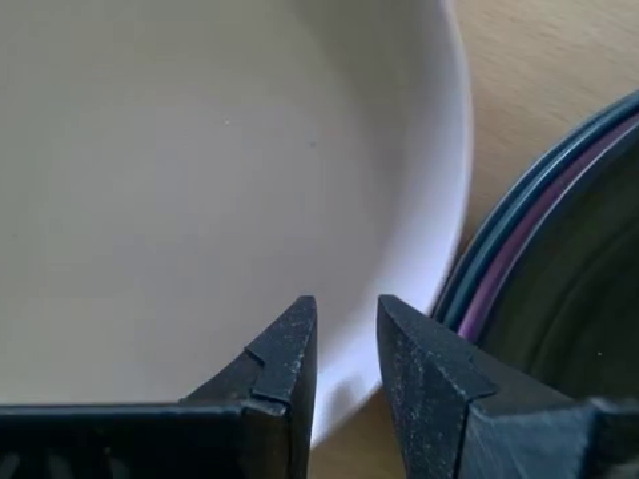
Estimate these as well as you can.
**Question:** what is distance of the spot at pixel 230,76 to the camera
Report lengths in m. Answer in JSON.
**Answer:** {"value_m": 0.125}

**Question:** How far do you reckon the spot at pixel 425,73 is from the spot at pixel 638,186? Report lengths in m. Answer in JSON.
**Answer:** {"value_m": 0.063}

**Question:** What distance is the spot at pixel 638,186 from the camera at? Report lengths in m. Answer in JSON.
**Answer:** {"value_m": 0.113}

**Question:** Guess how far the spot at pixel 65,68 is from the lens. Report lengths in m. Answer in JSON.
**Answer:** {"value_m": 0.123}

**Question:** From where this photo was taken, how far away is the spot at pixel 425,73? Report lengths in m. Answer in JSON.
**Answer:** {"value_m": 0.120}

